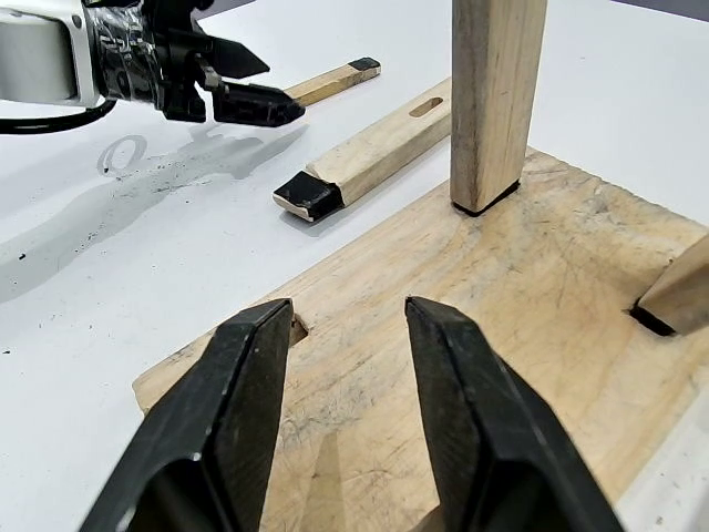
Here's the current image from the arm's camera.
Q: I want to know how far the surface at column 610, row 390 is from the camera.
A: 4.7 in
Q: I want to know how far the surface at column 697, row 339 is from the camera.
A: 4.9 in
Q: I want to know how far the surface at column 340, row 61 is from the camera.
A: 14.9 in
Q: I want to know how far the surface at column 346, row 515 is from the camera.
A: 4.3 in
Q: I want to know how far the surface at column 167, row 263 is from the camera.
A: 8.9 in
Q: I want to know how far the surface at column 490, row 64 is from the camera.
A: 5.3 in
